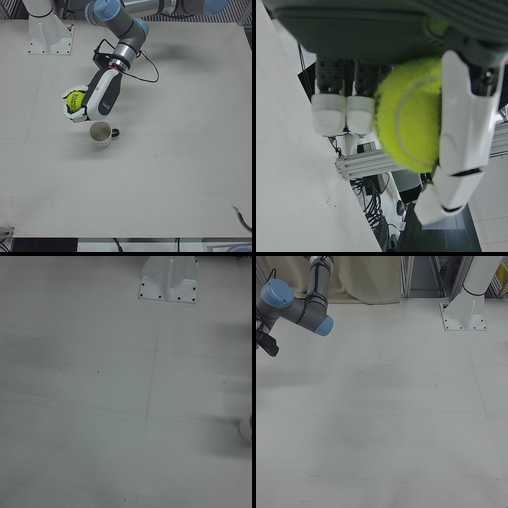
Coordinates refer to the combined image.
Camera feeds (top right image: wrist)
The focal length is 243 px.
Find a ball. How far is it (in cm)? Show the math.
Location: (410, 115)
Endpoints: (405, 167), (409, 61)
Size in the image = sqrt((409 - 405)**2 + (167 - 61)**2) = 106 px
True size ~ 5.0 cm
Distance from the camera = focal length * true size / size in the image = 243 * 5.0 / 106 = 11.5 cm
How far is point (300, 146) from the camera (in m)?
0.555
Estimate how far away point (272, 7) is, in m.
0.078
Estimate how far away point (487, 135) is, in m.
0.085
